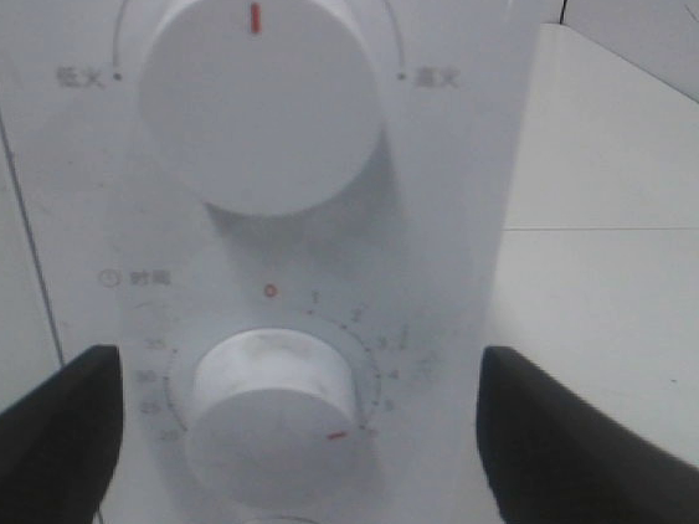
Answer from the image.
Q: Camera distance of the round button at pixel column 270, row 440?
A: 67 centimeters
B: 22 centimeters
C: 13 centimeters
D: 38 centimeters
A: C
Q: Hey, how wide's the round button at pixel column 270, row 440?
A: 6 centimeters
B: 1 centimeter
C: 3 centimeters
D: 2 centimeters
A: C
